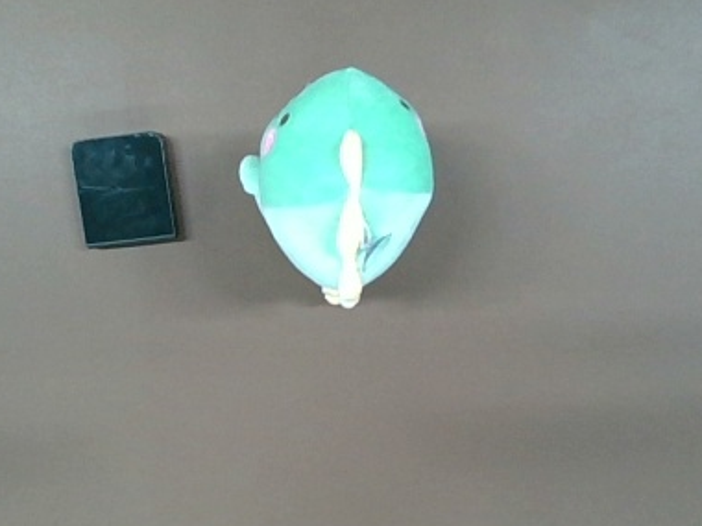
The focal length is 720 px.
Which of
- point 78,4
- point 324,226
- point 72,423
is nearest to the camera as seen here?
point 324,226

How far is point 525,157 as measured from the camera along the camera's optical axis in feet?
1.881

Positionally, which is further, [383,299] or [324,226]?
[383,299]

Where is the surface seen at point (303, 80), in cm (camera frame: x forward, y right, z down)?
(55.9, -3.7, -14.0)

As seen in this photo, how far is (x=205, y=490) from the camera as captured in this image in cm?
59.2

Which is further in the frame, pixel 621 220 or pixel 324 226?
pixel 621 220

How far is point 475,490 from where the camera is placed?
0.602 m

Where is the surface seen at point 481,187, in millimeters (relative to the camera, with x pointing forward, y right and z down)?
(574, 101, -59)

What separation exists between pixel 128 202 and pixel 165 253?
0.050 m

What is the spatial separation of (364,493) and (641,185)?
1.103 ft

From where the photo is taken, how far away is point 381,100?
0.406 m

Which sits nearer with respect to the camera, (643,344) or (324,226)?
(324,226)

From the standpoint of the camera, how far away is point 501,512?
0.605m

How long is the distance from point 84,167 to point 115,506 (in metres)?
0.287

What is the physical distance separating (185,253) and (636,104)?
1.216 feet

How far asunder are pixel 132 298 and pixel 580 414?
382mm

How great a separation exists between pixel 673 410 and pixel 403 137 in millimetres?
363

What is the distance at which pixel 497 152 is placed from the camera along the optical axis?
0.572 metres

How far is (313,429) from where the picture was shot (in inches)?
23.22

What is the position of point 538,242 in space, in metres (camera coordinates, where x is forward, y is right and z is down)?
(0.581, 0.148, -0.015)

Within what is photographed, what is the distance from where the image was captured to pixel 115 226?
559mm

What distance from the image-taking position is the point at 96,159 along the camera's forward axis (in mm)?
553

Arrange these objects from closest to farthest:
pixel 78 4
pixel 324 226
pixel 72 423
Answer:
pixel 324 226 < pixel 78 4 < pixel 72 423
